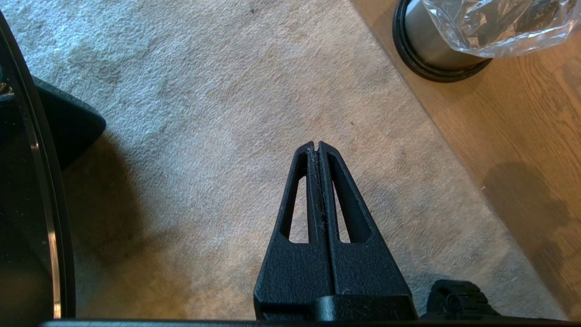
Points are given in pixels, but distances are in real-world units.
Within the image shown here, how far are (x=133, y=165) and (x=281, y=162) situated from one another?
317mm

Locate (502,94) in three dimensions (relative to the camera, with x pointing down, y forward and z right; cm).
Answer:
(-16.4, 64.0, 46.3)

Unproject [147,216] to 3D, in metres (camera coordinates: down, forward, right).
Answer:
(0.102, 0.635, -0.307)

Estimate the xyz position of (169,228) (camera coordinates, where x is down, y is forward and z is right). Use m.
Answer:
(0.128, 0.635, -0.259)

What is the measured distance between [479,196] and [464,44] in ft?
1.29

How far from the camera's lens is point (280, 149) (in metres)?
0.64

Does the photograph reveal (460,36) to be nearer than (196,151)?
Yes

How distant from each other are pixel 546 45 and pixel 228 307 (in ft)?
2.23

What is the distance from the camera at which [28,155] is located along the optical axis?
20.0 centimetres

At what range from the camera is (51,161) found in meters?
0.21

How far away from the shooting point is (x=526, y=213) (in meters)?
0.64

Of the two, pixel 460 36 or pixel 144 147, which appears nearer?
pixel 460 36

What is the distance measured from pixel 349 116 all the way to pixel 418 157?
0.17 meters

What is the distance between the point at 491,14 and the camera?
0.35 meters

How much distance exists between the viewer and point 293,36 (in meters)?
0.63

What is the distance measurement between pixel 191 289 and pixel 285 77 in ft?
1.64

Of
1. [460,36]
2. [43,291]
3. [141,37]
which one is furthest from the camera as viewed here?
[141,37]

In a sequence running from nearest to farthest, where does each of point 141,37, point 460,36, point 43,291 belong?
point 43,291, point 460,36, point 141,37

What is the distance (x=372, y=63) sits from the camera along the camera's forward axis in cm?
63.6

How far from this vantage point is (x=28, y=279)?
0.641 ft

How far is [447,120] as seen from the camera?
0.64 metres

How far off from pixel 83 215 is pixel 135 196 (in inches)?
4.82
